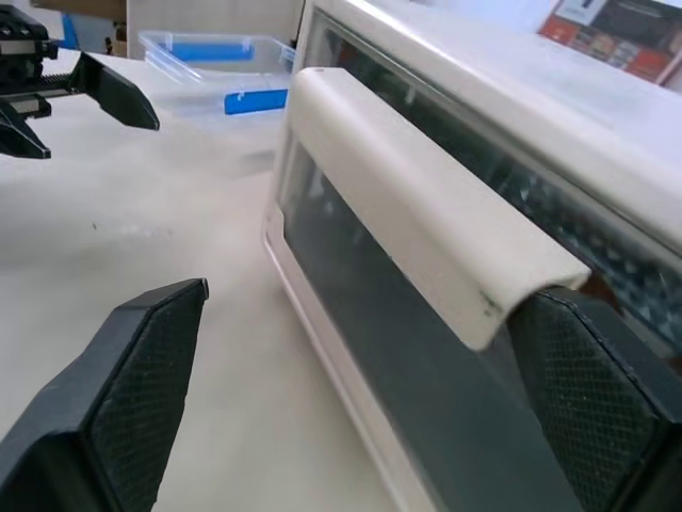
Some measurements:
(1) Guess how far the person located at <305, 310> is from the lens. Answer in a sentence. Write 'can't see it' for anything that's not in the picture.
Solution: can't see it
(2) what depth is the long cream bar handle located at <416, 204> at
Answer in a sentence. Write 'can't see it' for anything that's not in the picture.
Solution: The long cream bar handle located at <416, 204> is at a depth of 10.9 cm.
(3) Tell me if the spot at pixel <177, 222> is farther away than the spot at pixel <514, 313>. (yes/no)
Solution: Yes.
